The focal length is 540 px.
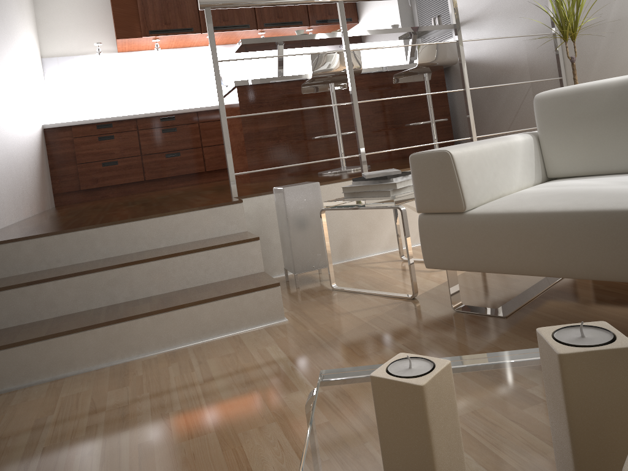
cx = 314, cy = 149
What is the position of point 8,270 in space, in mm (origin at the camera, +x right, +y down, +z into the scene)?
(-1258, 499, 2210)

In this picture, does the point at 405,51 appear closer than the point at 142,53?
Yes

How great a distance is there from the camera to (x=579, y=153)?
1986mm

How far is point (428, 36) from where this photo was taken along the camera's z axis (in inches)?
187

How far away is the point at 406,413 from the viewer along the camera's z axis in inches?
21.8

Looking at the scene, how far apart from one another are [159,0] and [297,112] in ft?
7.74

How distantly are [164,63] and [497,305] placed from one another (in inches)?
203

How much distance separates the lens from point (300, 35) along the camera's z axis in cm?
411

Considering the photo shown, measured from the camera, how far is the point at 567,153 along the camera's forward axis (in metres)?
2.02

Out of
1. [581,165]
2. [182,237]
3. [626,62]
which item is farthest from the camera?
[626,62]

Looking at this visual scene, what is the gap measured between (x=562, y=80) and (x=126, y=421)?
3.23 meters

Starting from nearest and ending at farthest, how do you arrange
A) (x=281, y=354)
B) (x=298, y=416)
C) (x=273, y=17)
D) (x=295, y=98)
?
(x=298, y=416)
(x=281, y=354)
(x=295, y=98)
(x=273, y=17)

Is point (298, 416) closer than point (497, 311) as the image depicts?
Yes

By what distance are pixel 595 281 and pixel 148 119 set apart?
4523 millimetres

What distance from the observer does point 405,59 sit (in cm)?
545

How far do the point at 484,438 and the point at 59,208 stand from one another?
4598 mm

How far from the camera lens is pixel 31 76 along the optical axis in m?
4.94

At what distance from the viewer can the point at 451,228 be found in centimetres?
170

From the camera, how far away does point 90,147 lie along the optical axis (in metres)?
5.32

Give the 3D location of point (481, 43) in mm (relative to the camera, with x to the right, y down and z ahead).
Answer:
(1340, -853, 4306)

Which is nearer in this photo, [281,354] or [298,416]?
[298,416]

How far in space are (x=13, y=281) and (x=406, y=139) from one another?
127 inches

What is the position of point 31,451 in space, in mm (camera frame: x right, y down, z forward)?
(-697, 746, 1326)
